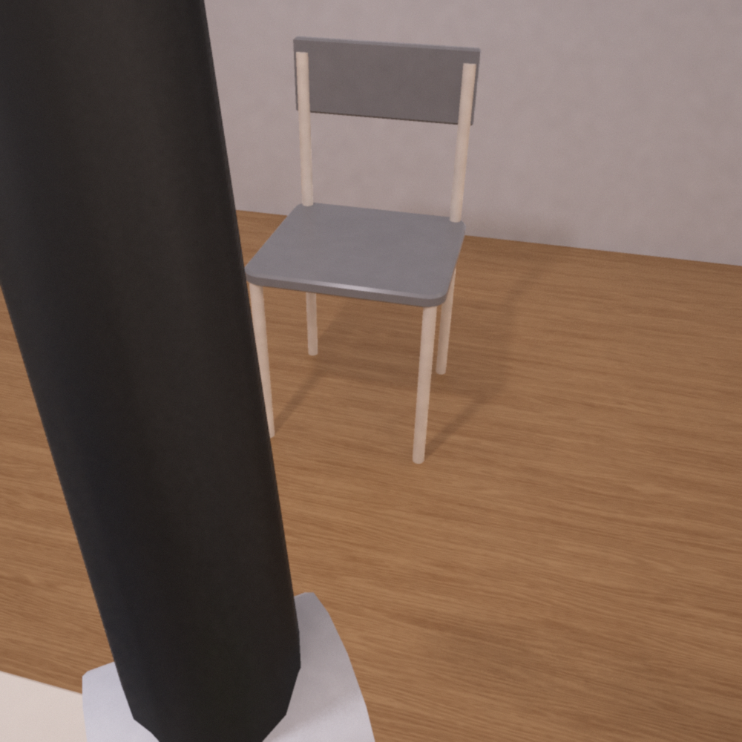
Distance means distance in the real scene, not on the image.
measured distance point (86, 227) to point (150, 130): 1.2 inches
3D dist point (458, 510) to point (139, 332): 55.2 inches
distance point (475, 37) to point (524, 292): 34.5 inches
viewer distance to point (139, 332): 7.8 inches
point (524, 292) vs point (458, 510) closest: point (458, 510)
point (86, 227) depth: 7.2 inches
point (150, 130) depth value: 7.2 inches
